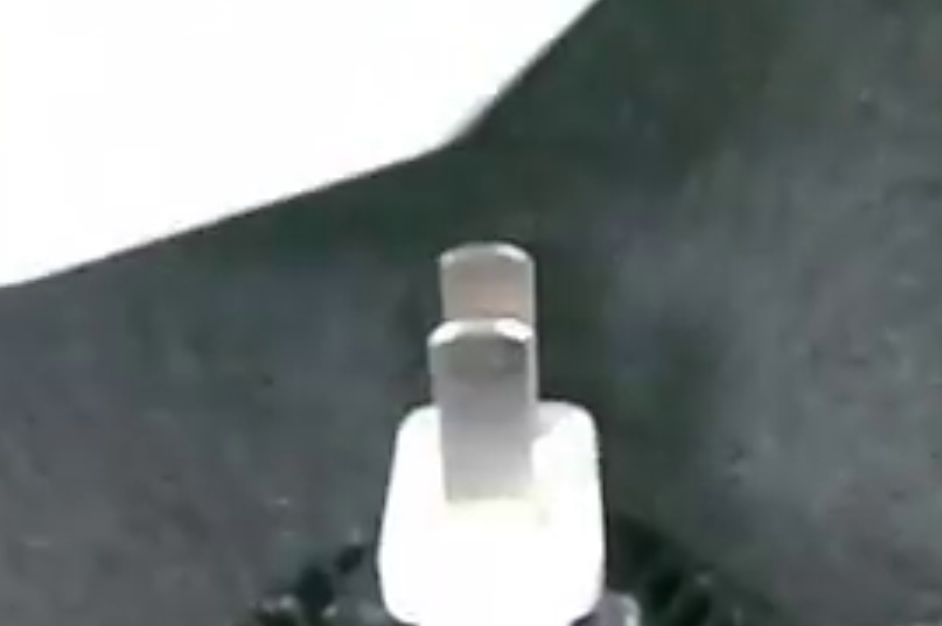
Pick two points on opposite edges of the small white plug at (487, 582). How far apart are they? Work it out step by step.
True size ≈ 1.6 cm
Edges: (380, 567), (595, 598)
Size in pixels = √((595 − 380)² + (598 − 567)²) = 217 px
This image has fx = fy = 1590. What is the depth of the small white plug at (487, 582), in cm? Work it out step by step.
Depth = focal length × true size / size in pixels = 1590 × 1.6 / 217 = 11.7 cm
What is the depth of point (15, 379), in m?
0.136
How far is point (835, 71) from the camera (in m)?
0.113
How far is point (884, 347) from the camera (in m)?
0.123
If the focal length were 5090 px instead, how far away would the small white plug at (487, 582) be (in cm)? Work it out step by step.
Depth = focal length × true size / size in pixels = 5090 × 1.6 / 217 = 37.5 cm
